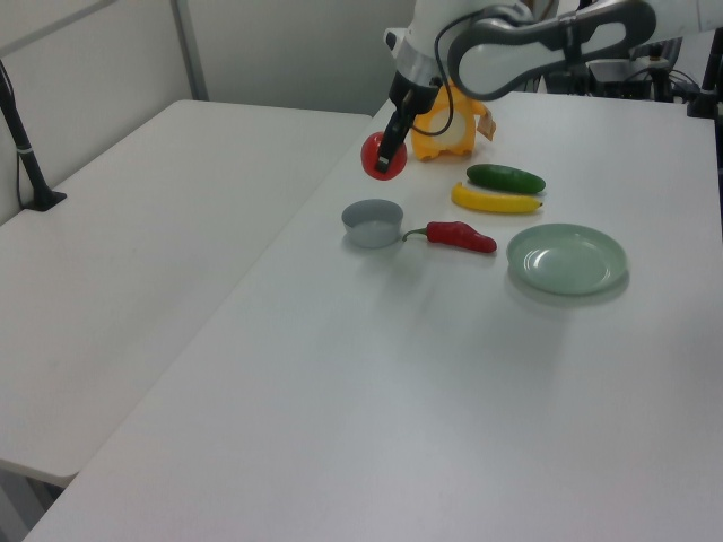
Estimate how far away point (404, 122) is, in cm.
109.1
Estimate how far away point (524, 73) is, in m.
0.90
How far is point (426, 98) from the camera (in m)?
1.07
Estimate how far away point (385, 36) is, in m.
1.09
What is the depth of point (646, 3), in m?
0.83
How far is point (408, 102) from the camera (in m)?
1.07
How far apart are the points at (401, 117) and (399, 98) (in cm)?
3.1
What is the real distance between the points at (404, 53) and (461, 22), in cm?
9.9
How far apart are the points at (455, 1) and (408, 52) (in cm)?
10.6
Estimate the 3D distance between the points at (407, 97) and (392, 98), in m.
0.03
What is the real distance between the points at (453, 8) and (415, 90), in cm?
14.3
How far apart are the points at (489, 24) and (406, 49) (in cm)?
15.6
